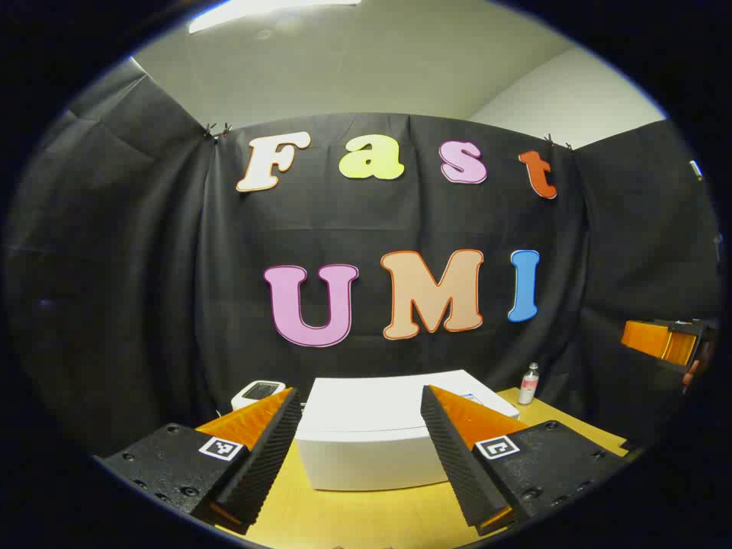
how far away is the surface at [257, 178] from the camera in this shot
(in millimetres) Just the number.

808

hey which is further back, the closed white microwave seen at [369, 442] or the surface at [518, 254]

surface at [518, 254]

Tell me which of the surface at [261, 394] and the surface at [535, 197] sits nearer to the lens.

surface at [261, 394]

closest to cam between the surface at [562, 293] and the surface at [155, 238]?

surface at [155, 238]

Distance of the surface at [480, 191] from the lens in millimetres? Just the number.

740

